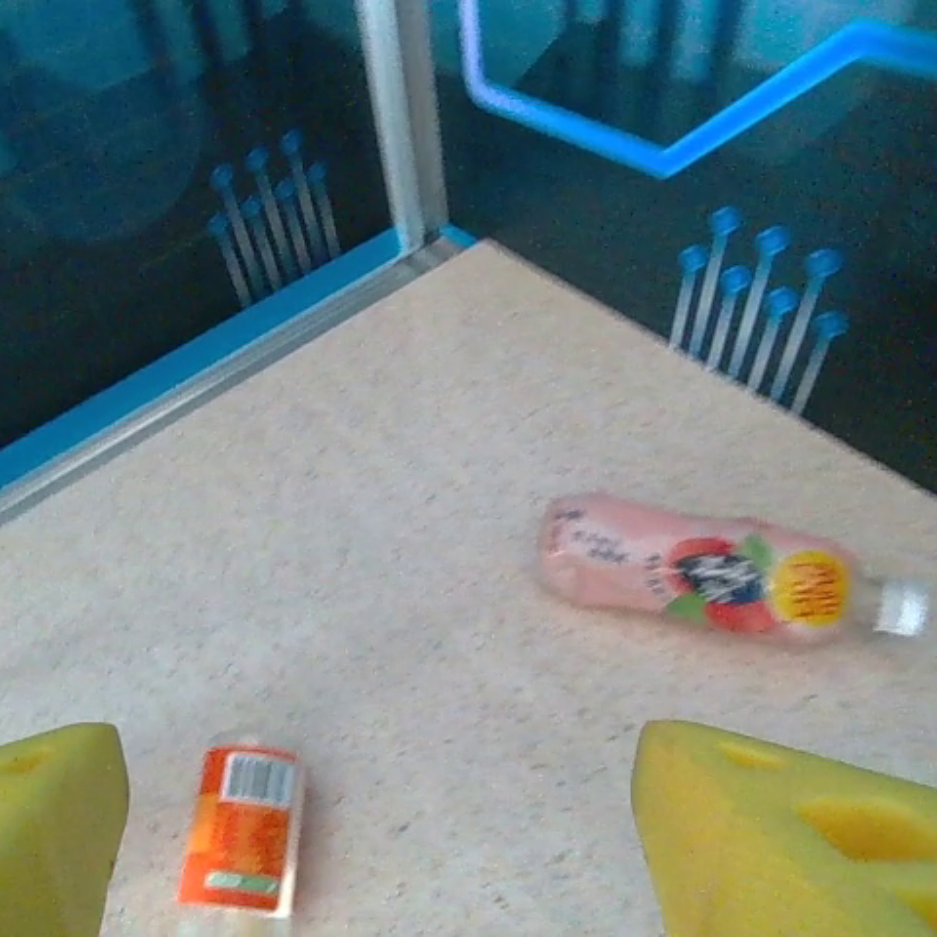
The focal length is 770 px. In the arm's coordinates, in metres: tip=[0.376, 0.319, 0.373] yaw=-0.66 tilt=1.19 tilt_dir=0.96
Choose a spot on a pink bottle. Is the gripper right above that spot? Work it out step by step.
Pink bottle: pixel (707, 576)
Spot straight below the gripper: below the image
Error right in the image: about 0.151 m
Error up in the image: about 0.211 m
Image right, in the arm's axes = (cos(yaw), sin(yaw)) = (cos(-0.66), sin(-0.66)) = (0.790, -0.613)
Image up, in the arm's axes = (-sin(yaw), cos(yaw)) = (0.613, 0.790)
Move = error right * image right + error up * image up = 0.151 * (0.790, -0.613) + 0.211 * (0.613, 0.790) = (0.249, 0.074) m
Target = tip + move = (0.376, 0.319) + (0.249, 0.074) = (0.625, 0.393) m
Distance to move = sqrt(0.249^2 + 0.074^2) = 0.260 m
Lined up (within 0.02 m)? 0.260 >= 0.02, so no
